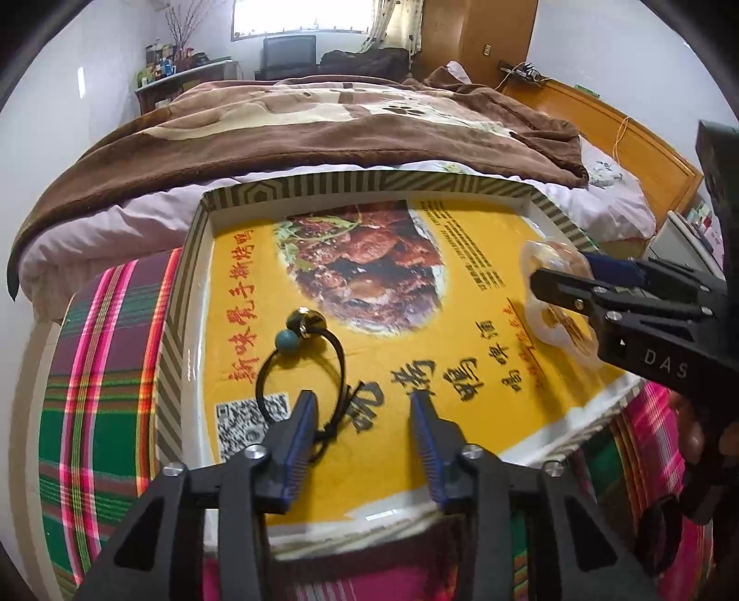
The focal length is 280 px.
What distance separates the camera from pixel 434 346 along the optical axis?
15.2 centimetres

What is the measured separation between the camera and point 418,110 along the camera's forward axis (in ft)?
2.43

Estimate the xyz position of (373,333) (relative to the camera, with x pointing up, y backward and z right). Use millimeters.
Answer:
(-5, -154, 4)

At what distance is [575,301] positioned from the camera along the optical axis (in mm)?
112

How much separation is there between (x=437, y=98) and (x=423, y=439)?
1454mm

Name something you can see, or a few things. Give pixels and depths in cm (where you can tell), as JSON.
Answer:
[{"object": "brown blanket", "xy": [324, 125], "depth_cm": 50.6}, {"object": "wooden headboard", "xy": [628, 137]}, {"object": "clip", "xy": [554, 301], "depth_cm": 12.9}, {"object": "shallow striped-rim box lid", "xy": [185, 278], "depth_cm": 13.8}, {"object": "black hair tie", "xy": [305, 370]}, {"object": "plaid cloth", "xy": [106, 370]}]

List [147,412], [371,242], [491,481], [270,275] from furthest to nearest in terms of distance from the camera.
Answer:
1. [371,242]
2. [270,275]
3. [147,412]
4. [491,481]

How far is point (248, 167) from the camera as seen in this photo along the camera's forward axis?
14.09 inches

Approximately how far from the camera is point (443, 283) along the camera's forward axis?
18.2cm

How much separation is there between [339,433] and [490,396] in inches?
3.17

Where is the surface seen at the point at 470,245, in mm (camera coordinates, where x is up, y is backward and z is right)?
(62, -212, 84)

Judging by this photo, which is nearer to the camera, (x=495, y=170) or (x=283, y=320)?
(x=283, y=320)

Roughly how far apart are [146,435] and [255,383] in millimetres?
71

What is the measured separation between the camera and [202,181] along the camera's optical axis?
0.34m

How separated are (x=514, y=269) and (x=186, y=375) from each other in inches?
9.26

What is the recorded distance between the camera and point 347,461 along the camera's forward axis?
0.11 metres

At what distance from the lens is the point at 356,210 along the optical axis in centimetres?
22.2

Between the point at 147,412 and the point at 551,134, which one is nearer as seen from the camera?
the point at 147,412
